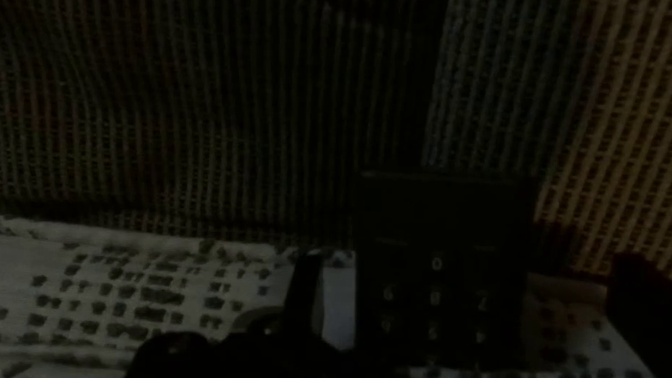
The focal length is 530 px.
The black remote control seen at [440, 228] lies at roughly 0.136 m from the camera.
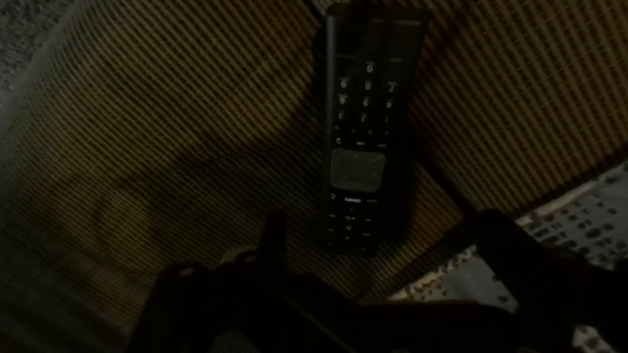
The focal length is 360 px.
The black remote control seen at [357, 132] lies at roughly 0.222 m from the camera.
